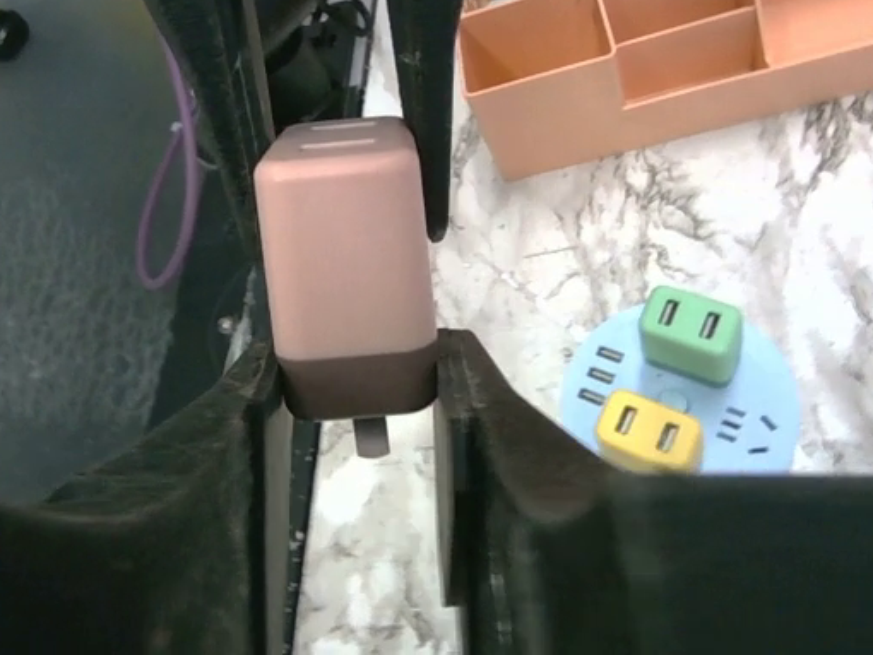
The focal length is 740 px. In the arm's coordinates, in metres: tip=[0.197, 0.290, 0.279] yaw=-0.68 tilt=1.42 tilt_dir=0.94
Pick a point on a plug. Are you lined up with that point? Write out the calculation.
Plug: at (688, 322)
Where the gripper would land if lowered vertically: (370, 340)
Error right in the picture ≈ 0.073 m
Error up in the picture ≈ 0.076 m
Picture right, in the arm's axes = (cos(yaw), sin(yaw)) = (cos(-0.68), sin(-0.68)) = (0.778, -0.629)
Picture up, in the arm's axes = (-sin(yaw), cos(yaw)) = (0.629, 0.778)
Move = error right × picture right + error up × picture up = 0.073 × (0.778, -0.629) + 0.076 × (0.629, 0.778) = (0.105, 0.013) m
Goal = tip + move = (0.197, 0.290) + (0.105, 0.013) = (0.302, 0.303) m
Distance to move = √(0.105² + 0.013²) = 0.106 m
Lined up (within 0.02 m)? 0.106 ≥ 0.02, so no
